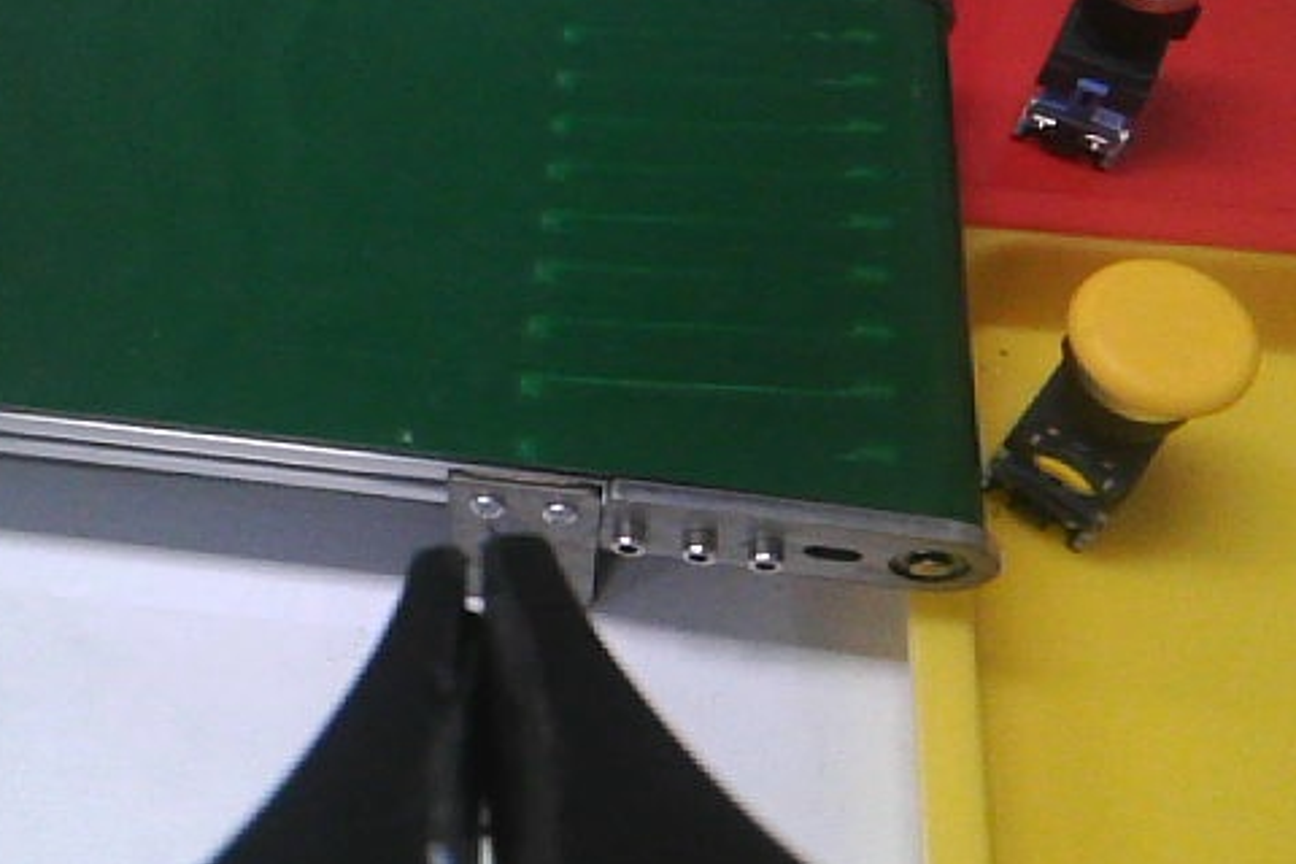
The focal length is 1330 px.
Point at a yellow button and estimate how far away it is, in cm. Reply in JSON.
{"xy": [1165, 344], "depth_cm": 28.3}
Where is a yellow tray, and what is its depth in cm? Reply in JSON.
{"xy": [1135, 692], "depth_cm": 31.9}
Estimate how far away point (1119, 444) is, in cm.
30.4
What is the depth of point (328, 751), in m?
0.082
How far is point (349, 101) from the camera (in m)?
0.334
